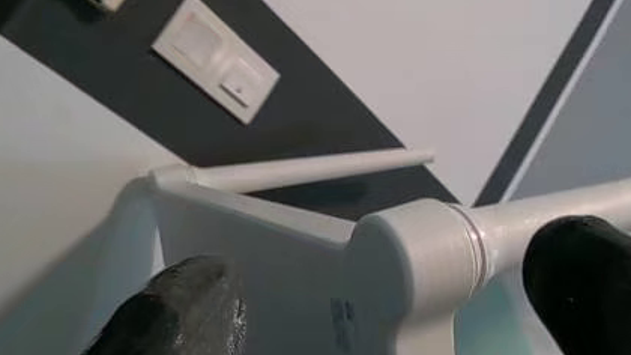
Starting from the middle of the photo, should the arm slide left or right to avoid the wall switch? Answer in JSON.

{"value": "right"}

If a pan meant to centre the wall switch went the wrong way, which edge of the view would the wall switch drift toward, right or left? Answer in JSON.

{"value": "left"}

